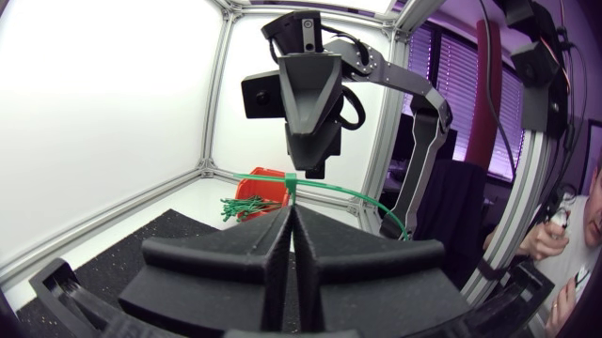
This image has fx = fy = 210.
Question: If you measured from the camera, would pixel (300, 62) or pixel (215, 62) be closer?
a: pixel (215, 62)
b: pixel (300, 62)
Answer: b

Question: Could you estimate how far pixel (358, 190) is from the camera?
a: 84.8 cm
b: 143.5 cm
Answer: a

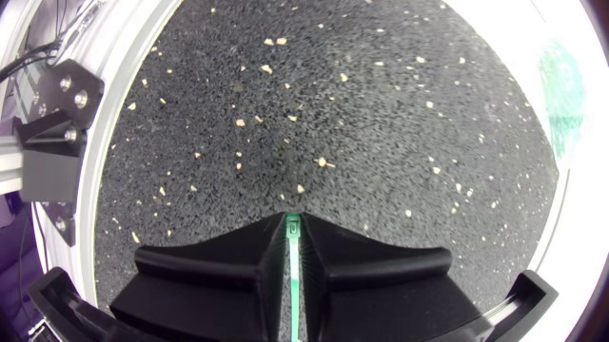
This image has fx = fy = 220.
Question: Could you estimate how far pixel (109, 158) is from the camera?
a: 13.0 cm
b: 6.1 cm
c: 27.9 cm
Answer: a

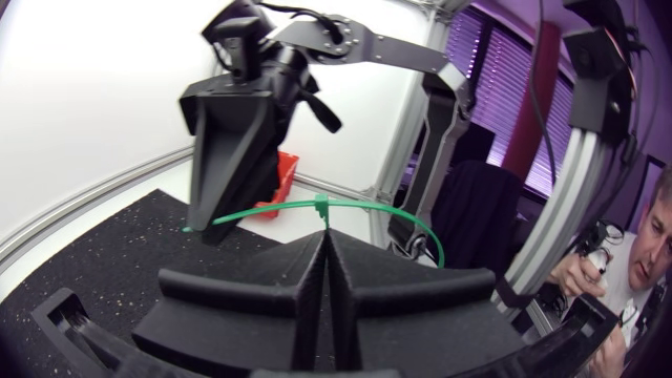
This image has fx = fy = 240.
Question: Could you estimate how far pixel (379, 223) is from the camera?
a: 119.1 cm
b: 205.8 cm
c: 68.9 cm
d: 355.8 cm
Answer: c

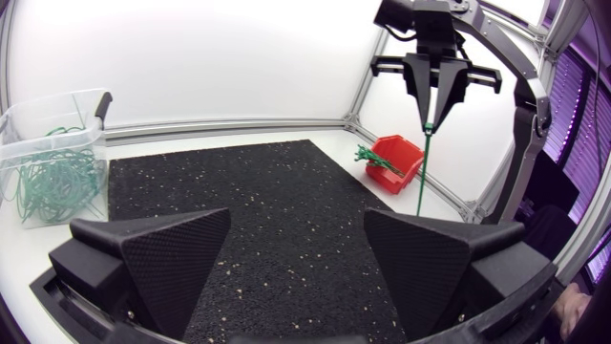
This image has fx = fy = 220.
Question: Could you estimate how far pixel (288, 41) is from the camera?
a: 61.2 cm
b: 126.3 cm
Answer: a

